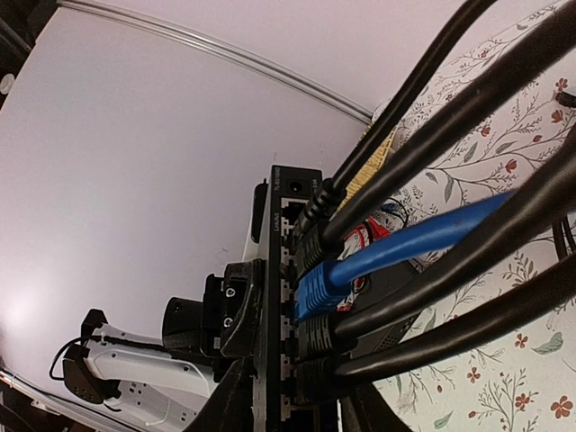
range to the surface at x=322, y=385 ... 7.0 centimeters
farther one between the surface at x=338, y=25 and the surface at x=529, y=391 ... the surface at x=338, y=25
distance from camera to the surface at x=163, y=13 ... 58.8 centimeters
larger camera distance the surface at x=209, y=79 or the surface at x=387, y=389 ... the surface at x=209, y=79
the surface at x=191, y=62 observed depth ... 66.6 centimeters
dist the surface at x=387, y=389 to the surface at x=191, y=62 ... 76.9 centimeters
